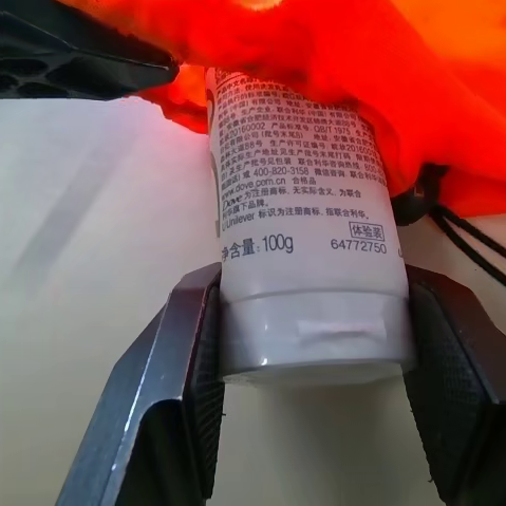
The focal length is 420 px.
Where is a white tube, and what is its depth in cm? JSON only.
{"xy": [314, 281], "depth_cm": 7.2}
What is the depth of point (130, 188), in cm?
13.4
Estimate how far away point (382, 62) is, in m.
0.076
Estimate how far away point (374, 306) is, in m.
0.073
